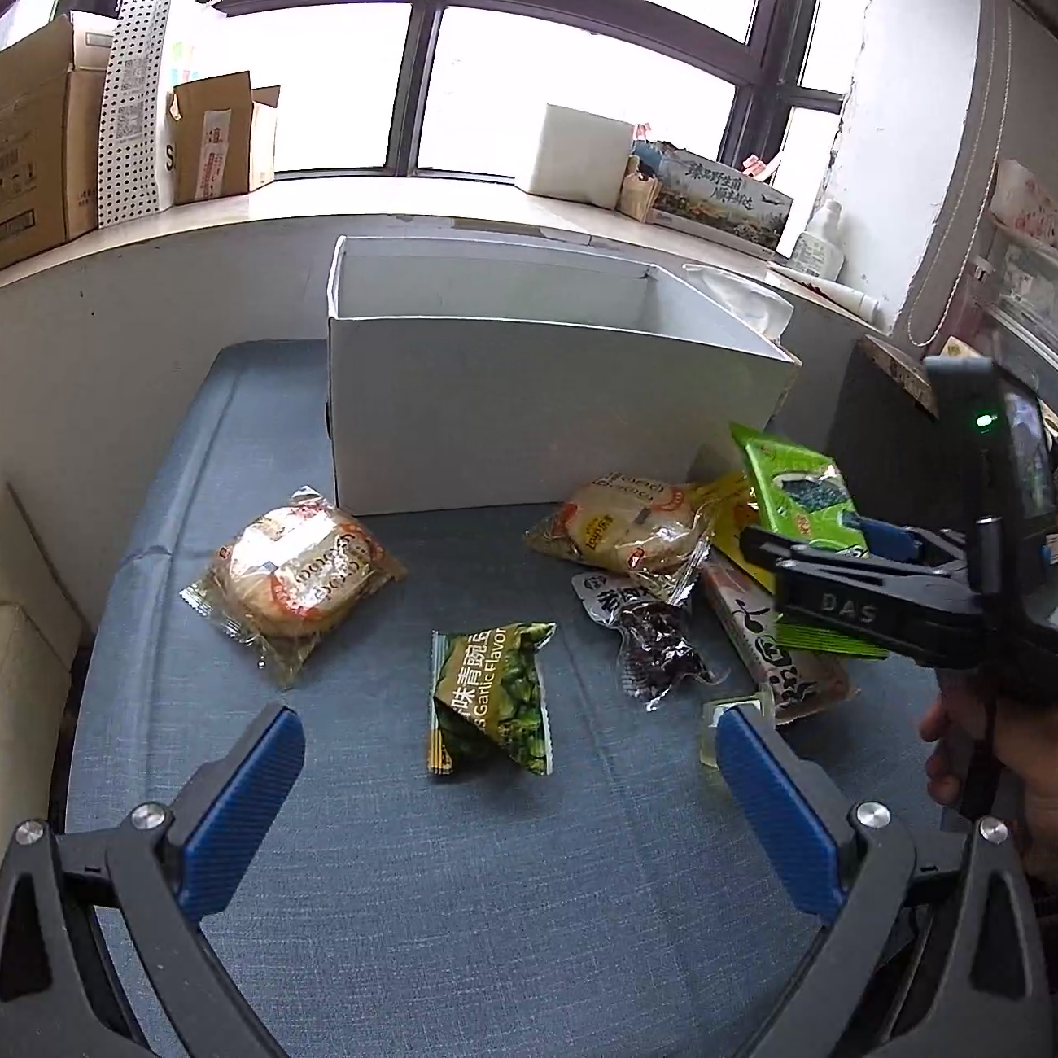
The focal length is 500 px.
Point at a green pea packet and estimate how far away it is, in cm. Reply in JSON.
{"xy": [495, 701], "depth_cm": 18.6}
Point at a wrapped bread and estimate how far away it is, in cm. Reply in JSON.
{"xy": [299, 570], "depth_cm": 22.4}
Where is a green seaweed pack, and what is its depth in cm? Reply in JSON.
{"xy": [796, 489], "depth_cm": 24.5}
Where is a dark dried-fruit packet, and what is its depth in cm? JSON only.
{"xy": [653, 636], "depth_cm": 23.8}
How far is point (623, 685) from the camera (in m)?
0.234
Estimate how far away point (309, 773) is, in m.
0.179
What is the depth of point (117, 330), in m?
0.357
